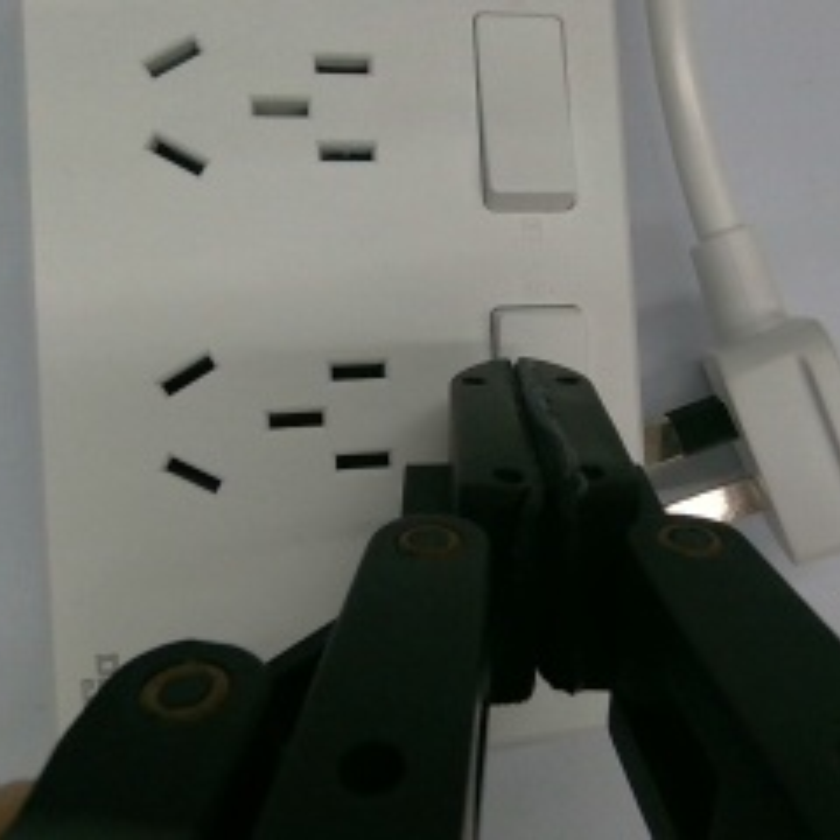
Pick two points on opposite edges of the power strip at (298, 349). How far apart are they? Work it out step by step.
Real size ≈ 8.3 cm
Edges: (39, 362), (633, 334)
Size in the image = √((633 - 39)² + (362 - 334)²) = 595 px
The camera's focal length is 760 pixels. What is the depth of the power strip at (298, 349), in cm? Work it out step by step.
Depth = focal length × real size / size in the image = 760 × 8.3 / 595 = 10.6 cm
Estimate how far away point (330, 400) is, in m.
0.11
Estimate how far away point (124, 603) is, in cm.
10.2
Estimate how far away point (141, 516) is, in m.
0.10
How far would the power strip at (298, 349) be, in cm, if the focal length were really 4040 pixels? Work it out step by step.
Depth = focal length × real size / size in the image = 4040 × 8.3 / 595 = 56.4 cm
